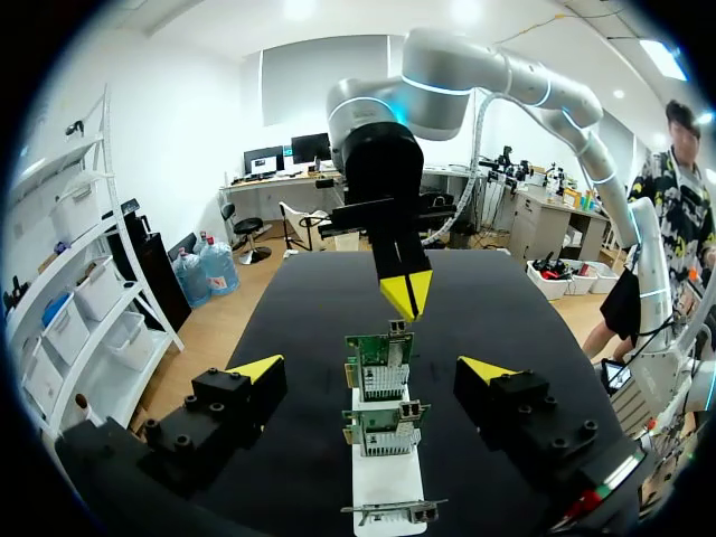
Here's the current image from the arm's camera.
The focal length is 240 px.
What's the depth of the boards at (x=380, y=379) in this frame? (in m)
about 0.249 m
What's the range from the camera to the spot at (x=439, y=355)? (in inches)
about 14.4 in
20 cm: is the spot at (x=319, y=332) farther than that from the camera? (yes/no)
yes
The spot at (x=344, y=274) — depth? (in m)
about 0.578 m
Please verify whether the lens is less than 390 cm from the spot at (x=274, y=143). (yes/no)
yes
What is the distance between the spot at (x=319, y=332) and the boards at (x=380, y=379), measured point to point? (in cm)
about 19.7 cm
